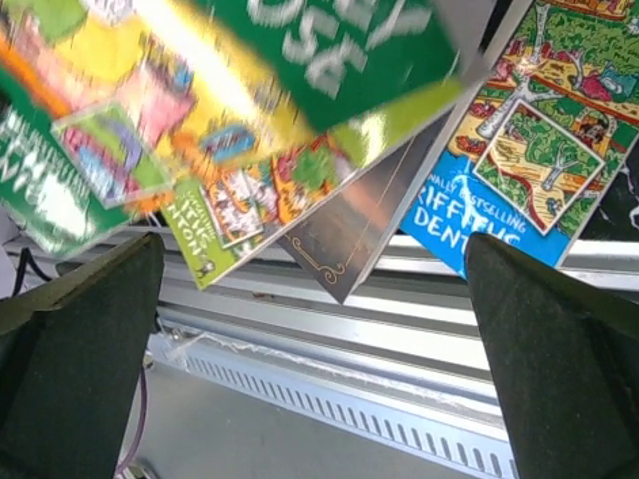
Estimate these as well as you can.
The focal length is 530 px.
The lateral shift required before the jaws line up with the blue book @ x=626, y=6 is 3.8 inches right.
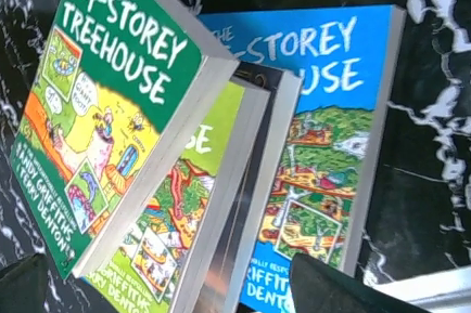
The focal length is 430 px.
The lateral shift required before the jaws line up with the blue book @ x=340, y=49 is 3.7 inches right.
